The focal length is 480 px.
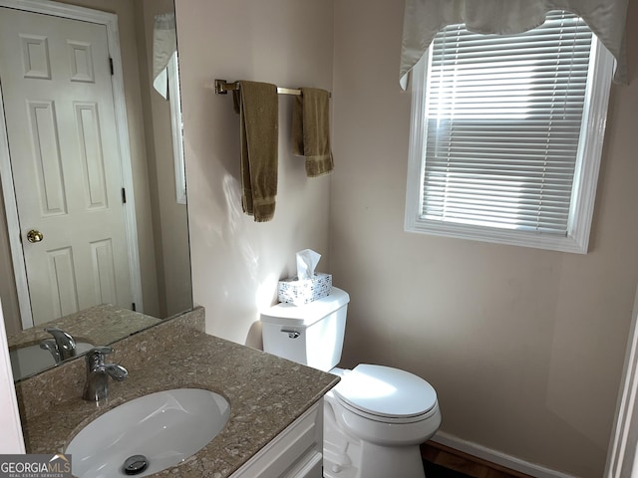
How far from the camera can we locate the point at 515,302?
209 centimetres

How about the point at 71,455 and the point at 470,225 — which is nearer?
the point at 71,455

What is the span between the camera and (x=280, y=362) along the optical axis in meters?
1.46

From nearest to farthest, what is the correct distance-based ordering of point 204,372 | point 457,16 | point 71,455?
point 71,455
point 204,372
point 457,16

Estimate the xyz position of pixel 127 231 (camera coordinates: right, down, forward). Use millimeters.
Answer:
(-585, -23, 1451)

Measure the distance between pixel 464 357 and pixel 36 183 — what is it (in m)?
1.89

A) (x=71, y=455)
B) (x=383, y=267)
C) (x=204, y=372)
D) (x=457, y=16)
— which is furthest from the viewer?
(x=383, y=267)

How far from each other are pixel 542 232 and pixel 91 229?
170cm

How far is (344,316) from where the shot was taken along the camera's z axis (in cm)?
228

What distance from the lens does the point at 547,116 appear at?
1900mm

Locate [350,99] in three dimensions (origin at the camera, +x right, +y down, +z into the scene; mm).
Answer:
(153, -681, 2314)

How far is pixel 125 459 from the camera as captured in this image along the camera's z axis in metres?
1.21

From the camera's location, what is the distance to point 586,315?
195 cm

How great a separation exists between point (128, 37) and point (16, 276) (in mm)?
734

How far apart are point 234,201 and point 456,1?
1.20 meters

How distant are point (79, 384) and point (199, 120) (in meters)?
0.91

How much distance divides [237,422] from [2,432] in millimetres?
684

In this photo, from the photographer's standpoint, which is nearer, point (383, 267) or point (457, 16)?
point (457, 16)

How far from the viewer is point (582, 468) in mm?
2074

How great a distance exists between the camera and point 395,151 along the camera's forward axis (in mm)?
2244

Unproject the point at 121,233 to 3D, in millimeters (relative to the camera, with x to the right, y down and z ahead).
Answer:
(-596, -17, 1434)

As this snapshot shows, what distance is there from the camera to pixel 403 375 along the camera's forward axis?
2104mm

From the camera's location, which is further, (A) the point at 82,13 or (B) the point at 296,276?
(B) the point at 296,276
